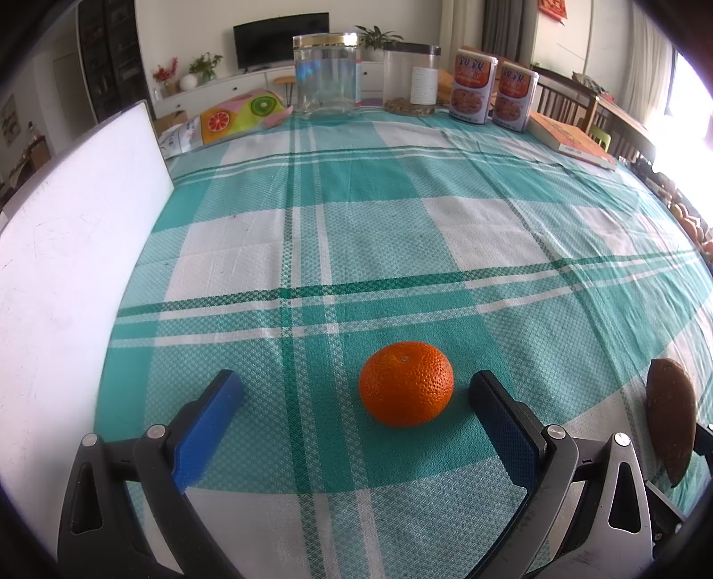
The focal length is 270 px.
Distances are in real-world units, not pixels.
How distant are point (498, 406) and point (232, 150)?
1.078ft

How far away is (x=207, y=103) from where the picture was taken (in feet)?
5.96

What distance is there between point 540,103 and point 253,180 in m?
2.40

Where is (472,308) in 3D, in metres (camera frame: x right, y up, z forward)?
(0.062, -0.007, 0.135)

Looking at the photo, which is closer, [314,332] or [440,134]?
[314,332]

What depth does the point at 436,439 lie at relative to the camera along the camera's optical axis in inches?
3.81

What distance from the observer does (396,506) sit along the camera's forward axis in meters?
0.08

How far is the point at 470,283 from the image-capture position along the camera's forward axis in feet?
0.47

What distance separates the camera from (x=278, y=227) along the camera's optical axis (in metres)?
0.17

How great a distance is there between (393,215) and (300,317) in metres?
0.10

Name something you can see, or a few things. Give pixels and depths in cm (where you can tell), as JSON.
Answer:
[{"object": "book", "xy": [571, 140]}, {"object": "fruit-print bag", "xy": [236, 116], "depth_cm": 26.9}, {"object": "clear jar", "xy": [329, 76]}, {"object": "sweet potato", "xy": [671, 417]}, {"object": "white board", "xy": [67, 276]}, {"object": "orange mandarin", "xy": [407, 383], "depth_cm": 8.7}]

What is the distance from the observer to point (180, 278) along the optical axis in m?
0.15

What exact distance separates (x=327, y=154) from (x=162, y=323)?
20.6 centimetres

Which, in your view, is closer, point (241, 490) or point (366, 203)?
point (241, 490)

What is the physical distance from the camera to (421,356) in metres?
0.09

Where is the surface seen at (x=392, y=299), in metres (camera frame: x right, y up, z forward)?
(0.020, -0.002, 0.138)

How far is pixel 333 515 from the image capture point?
0.257ft

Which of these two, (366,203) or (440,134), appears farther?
(440,134)
